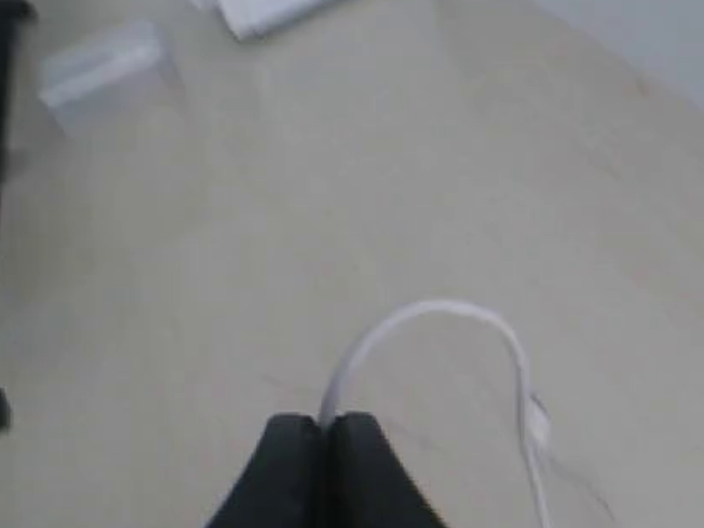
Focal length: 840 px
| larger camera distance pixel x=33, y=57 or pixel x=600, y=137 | pixel x=33, y=57 |
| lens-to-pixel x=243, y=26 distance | 119.6 cm |
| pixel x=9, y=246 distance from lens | 98.5 cm |
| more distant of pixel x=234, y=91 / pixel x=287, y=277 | pixel x=234, y=91 |
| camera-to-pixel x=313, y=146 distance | 92.7 cm |
